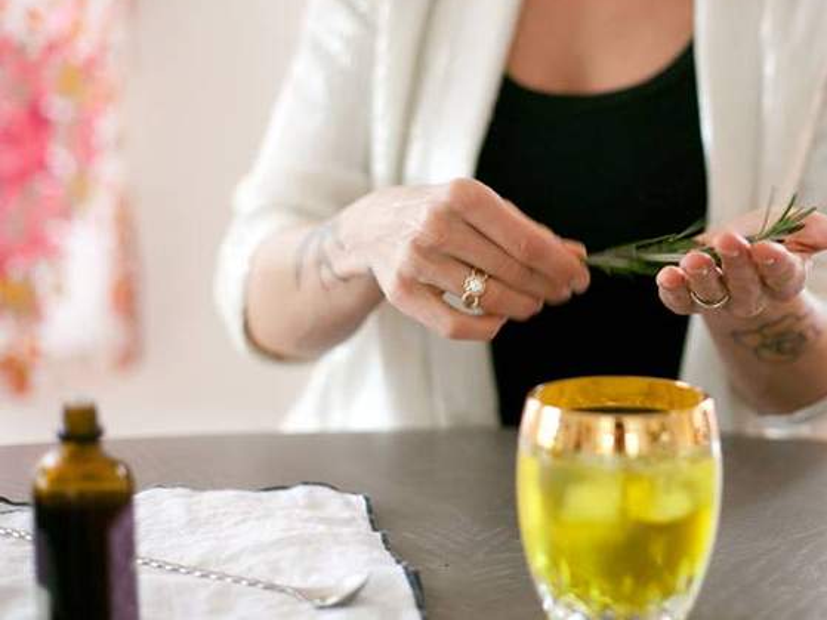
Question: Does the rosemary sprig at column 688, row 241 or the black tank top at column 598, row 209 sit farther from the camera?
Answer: The black tank top

